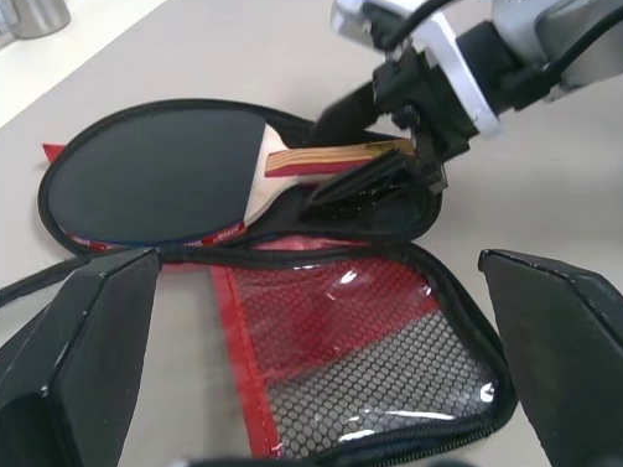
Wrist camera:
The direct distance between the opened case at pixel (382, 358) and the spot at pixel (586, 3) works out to 0.18 m.
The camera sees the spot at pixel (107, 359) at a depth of 0.07 m.
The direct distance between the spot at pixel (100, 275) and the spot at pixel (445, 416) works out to 0.17 m.
